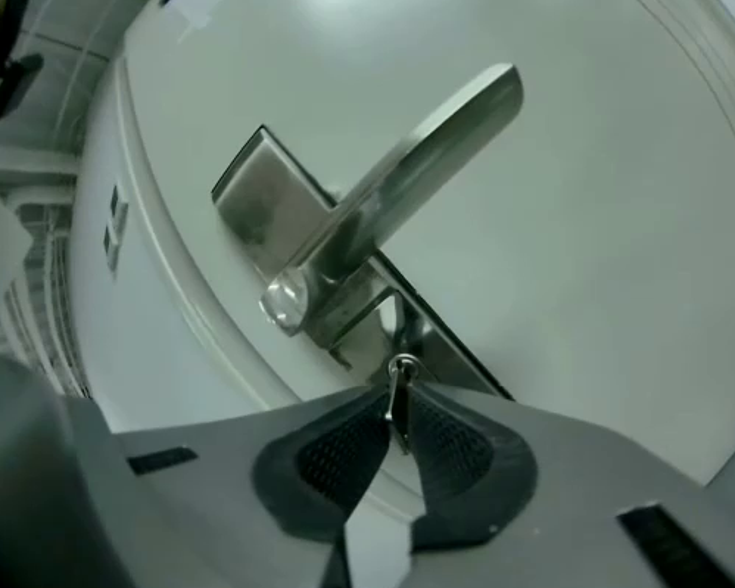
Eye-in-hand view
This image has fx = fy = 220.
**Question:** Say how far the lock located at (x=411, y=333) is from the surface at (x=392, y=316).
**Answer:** Best guess: 0.7 inches.

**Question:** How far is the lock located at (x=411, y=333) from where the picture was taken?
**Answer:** The depth is 5.5 inches.

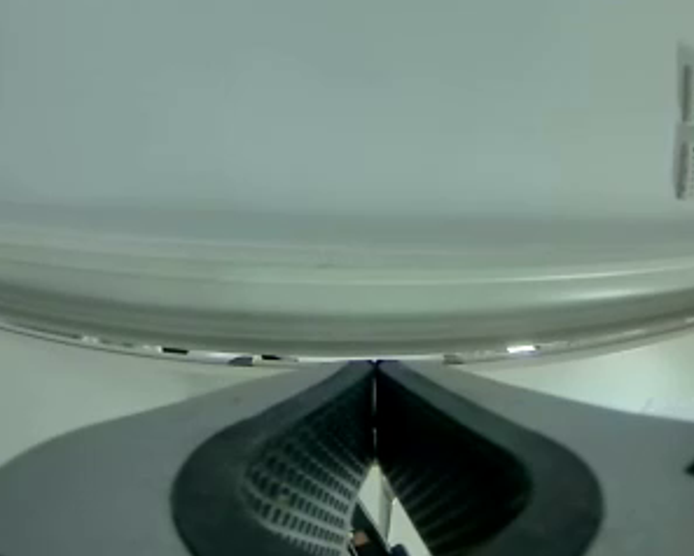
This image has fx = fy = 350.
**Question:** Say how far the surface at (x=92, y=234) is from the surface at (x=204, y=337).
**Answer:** Best guess: 7.1 inches.

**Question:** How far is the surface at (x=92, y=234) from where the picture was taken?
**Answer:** The depth is 14.7 inches.

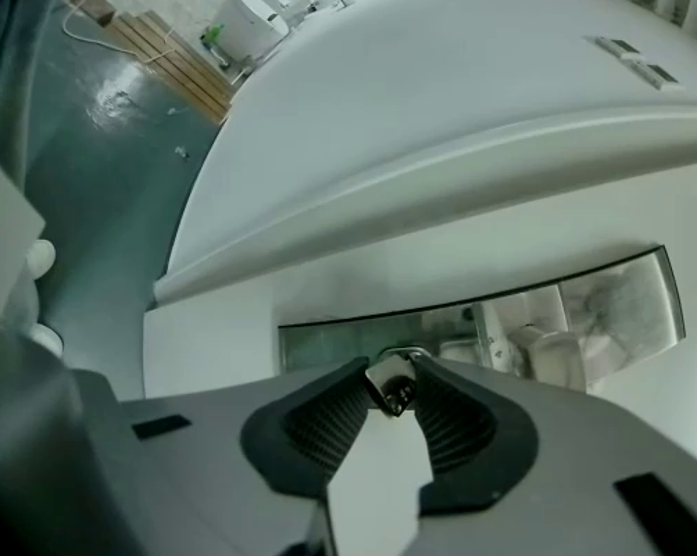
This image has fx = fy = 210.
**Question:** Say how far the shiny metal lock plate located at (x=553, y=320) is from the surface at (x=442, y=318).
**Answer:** Best guess: 2.8 inches.

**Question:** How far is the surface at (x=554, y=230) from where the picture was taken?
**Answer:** The depth is 4.0 inches.

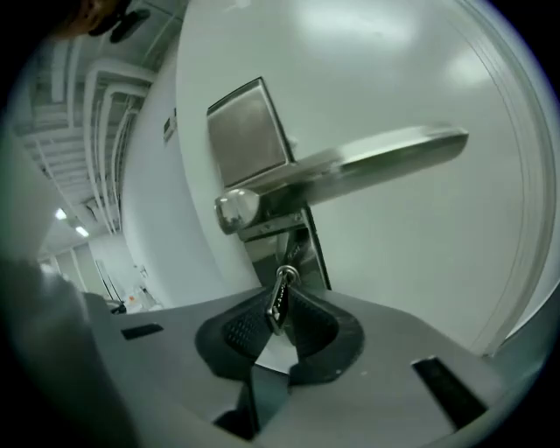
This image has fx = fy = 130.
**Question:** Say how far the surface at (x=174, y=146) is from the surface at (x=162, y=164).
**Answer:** Best guess: 5.1 inches.

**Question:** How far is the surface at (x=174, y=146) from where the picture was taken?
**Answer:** The depth is 15.7 inches.

